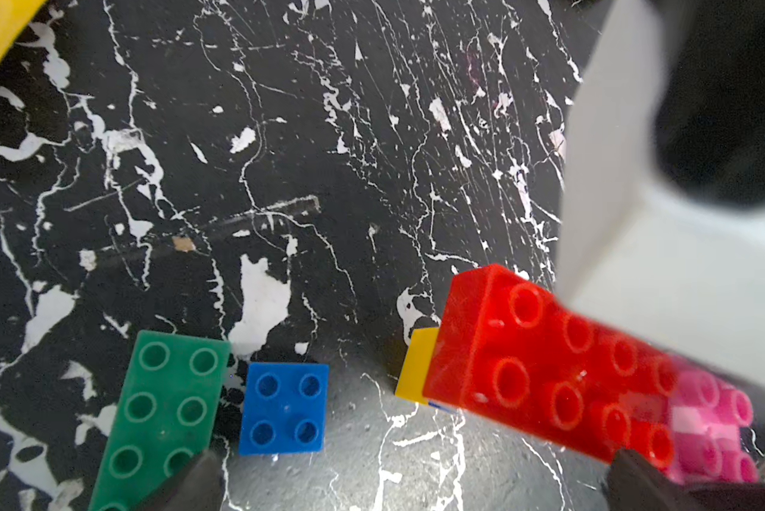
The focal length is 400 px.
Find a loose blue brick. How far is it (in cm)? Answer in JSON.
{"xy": [286, 410], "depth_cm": 15.6}
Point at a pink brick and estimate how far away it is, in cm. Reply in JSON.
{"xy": [714, 428], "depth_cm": 10.6}
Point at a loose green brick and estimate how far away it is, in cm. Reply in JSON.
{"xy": [155, 416], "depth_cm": 13.9}
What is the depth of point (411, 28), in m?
0.243
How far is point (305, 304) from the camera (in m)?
0.186
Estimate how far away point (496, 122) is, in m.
0.256
